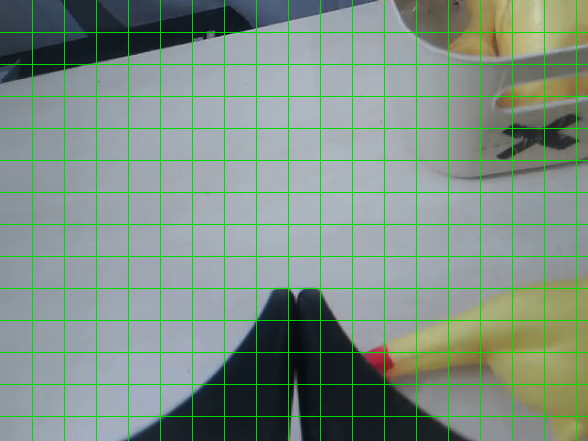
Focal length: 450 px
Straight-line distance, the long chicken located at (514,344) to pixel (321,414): 20.0 centimetres.
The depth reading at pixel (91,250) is 40.4 centimetres.
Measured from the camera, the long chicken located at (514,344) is 22.9 centimetres away.
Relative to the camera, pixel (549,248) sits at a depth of 33.0 centimetres.
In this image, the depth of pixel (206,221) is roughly 39.7 centimetres.
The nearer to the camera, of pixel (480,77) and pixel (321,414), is pixel (321,414).
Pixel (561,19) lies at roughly 30.1 centimetres from the camera.
